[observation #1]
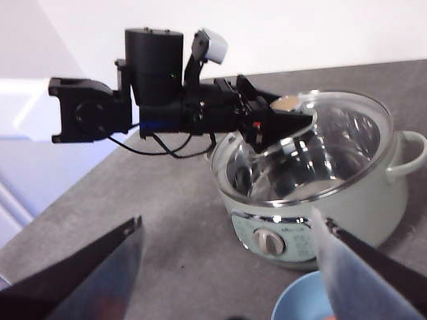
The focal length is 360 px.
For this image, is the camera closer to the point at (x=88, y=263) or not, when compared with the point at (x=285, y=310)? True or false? True
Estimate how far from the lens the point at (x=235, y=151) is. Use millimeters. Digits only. 546
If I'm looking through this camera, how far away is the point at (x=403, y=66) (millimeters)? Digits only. 770
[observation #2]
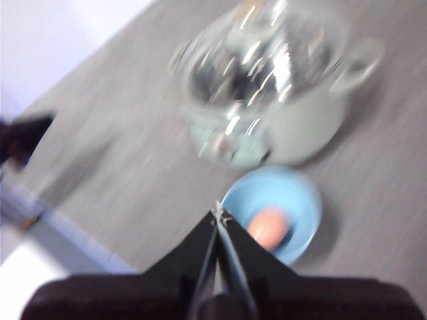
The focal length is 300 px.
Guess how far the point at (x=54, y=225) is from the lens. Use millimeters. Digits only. 519
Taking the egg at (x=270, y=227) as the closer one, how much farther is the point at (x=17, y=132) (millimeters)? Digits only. 82
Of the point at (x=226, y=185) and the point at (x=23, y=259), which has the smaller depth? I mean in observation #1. point at (x=226, y=185)
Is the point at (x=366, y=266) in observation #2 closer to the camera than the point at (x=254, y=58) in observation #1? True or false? True
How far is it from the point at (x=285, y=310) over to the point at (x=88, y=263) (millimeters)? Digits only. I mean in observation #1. 350
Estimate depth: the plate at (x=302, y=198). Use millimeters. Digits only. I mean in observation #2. 378
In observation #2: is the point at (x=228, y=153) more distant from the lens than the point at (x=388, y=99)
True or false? False
